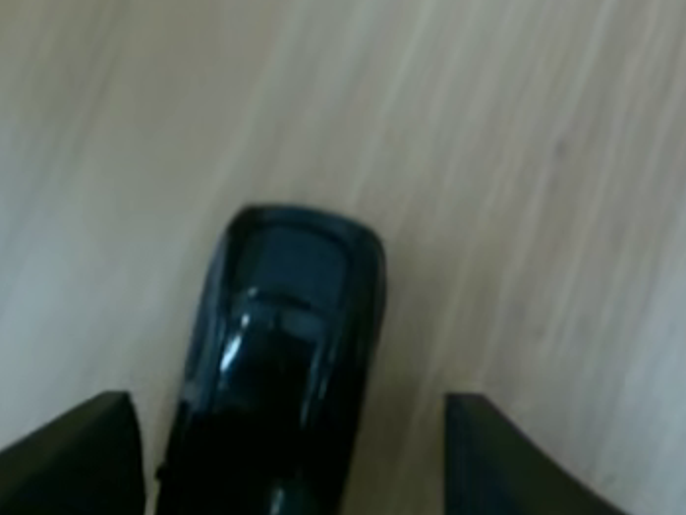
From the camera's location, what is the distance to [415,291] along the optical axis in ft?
0.43

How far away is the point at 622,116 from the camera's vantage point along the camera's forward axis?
5.17 inches

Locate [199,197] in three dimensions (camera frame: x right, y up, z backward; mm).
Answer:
(-25, 11, -135)

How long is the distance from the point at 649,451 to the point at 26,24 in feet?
0.44

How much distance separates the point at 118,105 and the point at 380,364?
0.215 feet

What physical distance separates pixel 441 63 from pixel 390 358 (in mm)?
53

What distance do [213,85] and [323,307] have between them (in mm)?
50

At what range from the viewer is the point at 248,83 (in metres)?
0.14

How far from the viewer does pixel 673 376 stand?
128mm

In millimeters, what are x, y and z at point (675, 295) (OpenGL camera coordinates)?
(57, -7, -129)

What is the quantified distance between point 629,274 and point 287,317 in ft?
0.20

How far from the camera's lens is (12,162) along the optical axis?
13.8cm

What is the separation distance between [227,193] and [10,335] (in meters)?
0.04

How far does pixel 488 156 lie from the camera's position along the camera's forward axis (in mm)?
132

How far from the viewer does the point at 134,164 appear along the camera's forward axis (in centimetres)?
13.7

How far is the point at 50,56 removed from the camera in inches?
5.47

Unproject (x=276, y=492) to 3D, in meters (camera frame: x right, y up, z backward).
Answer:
(-0.010, -0.034, -0.112)

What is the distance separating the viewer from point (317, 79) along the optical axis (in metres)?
0.14
